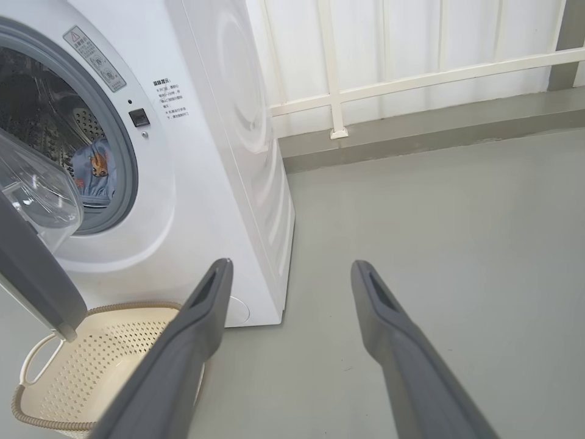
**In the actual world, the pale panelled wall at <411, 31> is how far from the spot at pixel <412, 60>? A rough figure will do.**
approx. 0.09 metres

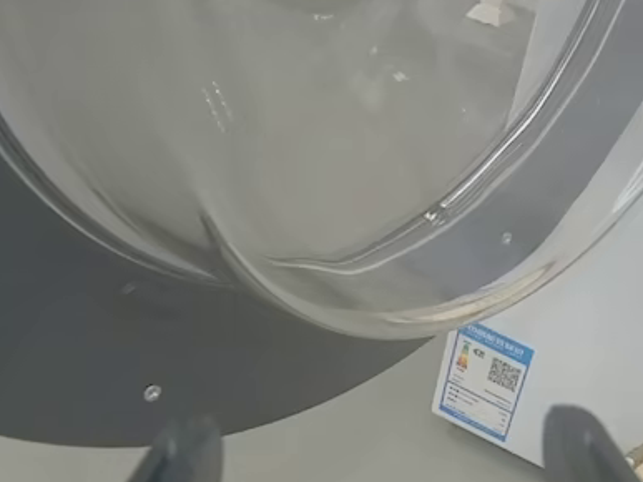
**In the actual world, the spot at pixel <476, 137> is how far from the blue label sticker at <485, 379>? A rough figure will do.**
approx. 0.33 metres

